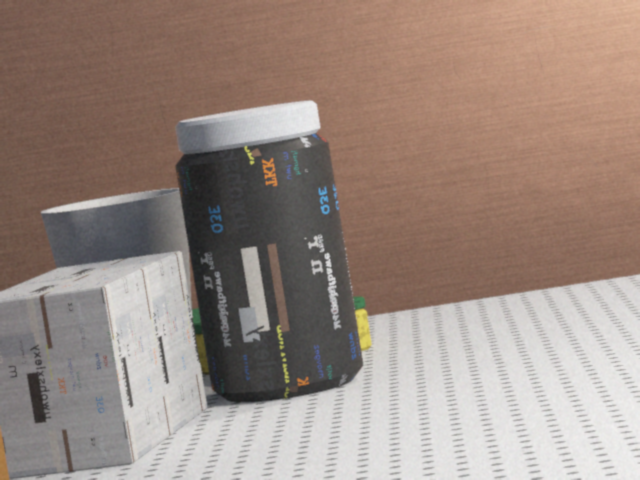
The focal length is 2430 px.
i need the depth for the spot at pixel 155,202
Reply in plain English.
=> I'd say 46.3 inches.
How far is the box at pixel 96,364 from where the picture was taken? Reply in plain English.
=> Around 39.6 inches.
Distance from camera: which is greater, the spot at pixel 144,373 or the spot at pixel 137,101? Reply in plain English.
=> The spot at pixel 137,101, it's more distant.
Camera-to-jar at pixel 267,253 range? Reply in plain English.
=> Roughly 43.8 inches from the viewpoint.
